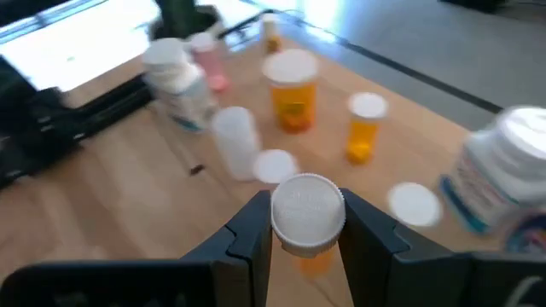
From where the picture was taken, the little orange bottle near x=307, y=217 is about 9 cm away.
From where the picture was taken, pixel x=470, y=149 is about 17 cm away.
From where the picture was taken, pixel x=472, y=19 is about 208 cm away.
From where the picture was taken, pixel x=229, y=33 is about 35 cm away.
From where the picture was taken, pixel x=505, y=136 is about 14 cm away.
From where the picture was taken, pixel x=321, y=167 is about 25 cm away.
